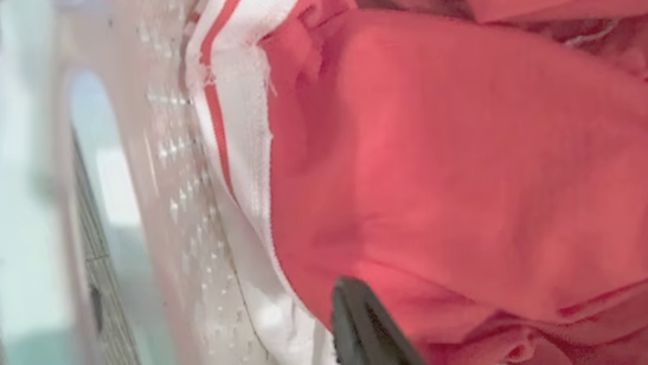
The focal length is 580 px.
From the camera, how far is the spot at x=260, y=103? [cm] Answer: Roughly 18.0 cm
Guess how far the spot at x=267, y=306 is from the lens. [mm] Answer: Roughly 183 mm
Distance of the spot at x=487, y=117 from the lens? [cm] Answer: Roughly 18.7 cm
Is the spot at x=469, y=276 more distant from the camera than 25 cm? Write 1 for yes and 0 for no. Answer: 0
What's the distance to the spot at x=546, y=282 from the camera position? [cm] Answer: Roughly 19.0 cm
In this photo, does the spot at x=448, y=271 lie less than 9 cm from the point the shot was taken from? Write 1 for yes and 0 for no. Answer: 0
